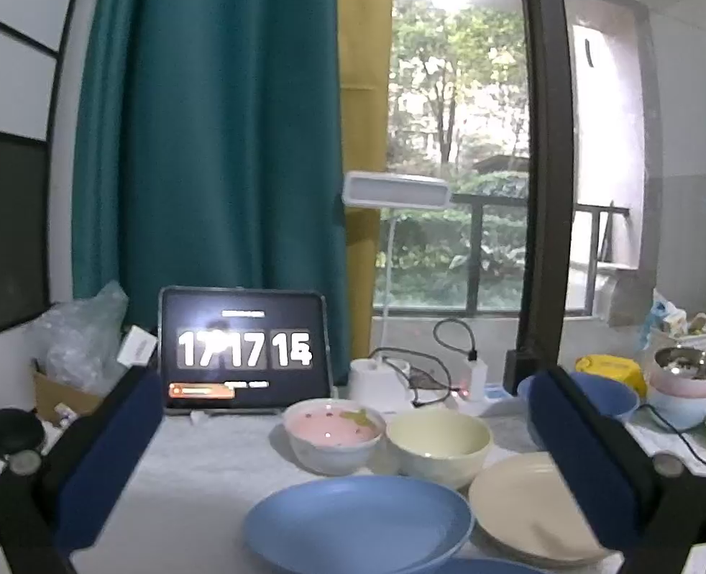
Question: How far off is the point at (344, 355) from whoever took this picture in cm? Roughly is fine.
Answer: ~69 cm

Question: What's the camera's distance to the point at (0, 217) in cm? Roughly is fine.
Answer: ~40 cm

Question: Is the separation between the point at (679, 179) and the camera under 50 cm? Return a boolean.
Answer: False

